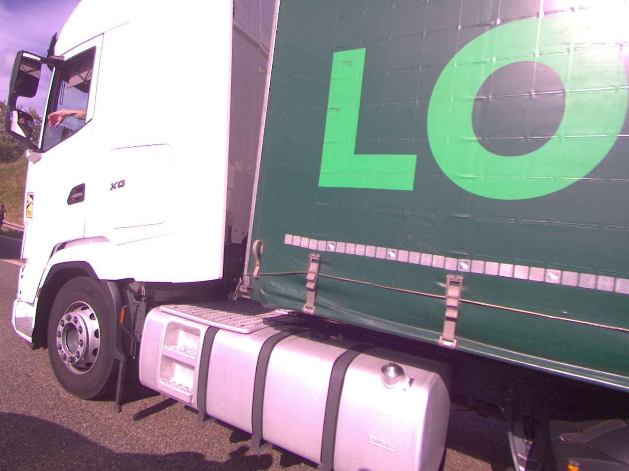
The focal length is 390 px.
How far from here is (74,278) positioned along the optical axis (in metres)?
3.55

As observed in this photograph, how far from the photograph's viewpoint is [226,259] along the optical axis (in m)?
2.36

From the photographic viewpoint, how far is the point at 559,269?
58.8 inches

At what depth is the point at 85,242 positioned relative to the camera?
325cm

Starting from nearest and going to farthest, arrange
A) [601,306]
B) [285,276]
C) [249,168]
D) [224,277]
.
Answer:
[601,306], [285,276], [224,277], [249,168]

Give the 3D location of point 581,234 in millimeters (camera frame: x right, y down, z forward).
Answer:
(1028, -3, 1535)

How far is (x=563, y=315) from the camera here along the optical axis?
1503mm

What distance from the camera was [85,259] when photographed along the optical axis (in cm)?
307

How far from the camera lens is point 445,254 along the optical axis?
1739 mm

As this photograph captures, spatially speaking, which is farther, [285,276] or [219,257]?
[219,257]

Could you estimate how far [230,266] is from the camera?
235cm

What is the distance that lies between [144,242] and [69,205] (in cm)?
107

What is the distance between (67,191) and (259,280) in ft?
7.14

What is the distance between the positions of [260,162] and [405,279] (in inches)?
71.9

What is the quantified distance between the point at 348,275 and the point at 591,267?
3.25 ft

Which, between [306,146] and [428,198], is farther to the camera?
[306,146]

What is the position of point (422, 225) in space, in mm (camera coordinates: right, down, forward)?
(508, -47, 1853)

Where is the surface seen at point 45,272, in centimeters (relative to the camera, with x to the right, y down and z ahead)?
(-244, 32, 342)

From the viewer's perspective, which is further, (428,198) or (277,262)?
(277,262)

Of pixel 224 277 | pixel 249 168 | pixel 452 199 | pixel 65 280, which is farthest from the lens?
pixel 65 280

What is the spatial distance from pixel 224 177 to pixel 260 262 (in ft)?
2.01

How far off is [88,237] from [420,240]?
267cm

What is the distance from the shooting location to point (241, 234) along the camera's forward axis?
3061 millimetres
